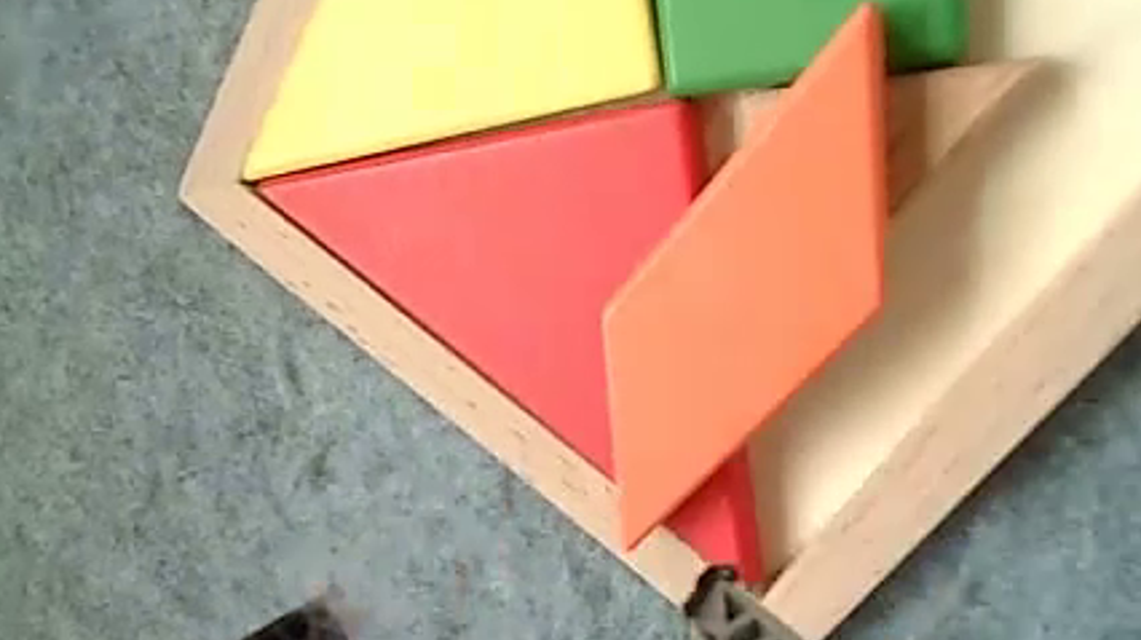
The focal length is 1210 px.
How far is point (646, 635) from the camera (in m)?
0.19
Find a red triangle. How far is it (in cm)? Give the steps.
Location: (504, 236)
Endpoints: (432, 330), (611, 110)
Span in pixels = √((611 - 432)² + (330 - 110)²) = 284 px
Real span ≈ 4.2 cm
Distance from the camera = focal length · real span / span in pixels = 1210 · 4.2 / 284 = 17.9 cm
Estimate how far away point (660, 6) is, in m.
0.15
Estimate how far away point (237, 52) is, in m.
0.18
